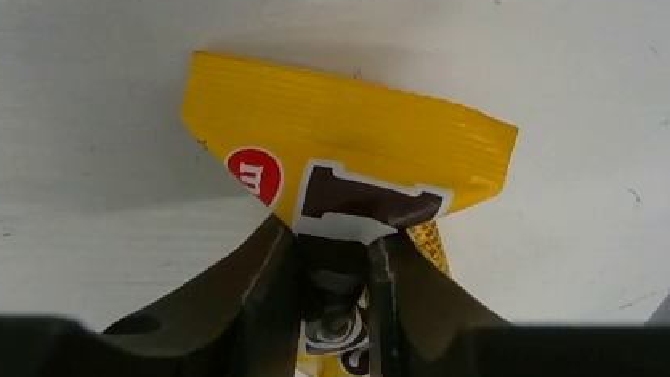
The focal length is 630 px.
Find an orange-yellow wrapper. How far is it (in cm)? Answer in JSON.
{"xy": [356, 161], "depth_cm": 11.2}
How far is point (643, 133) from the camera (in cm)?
18.5
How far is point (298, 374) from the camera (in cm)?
20.4
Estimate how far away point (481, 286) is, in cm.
20.8
